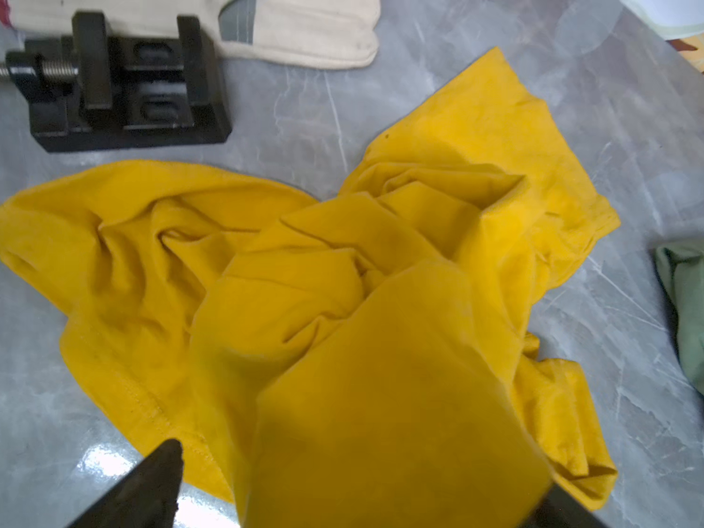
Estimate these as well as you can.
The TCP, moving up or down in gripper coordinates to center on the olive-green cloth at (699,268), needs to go 2 centimetres down.
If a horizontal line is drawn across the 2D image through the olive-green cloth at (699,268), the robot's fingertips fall below it.
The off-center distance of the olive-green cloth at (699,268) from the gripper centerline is 30 centimetres to the right.
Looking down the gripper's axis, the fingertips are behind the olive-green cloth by 17 centimetres.
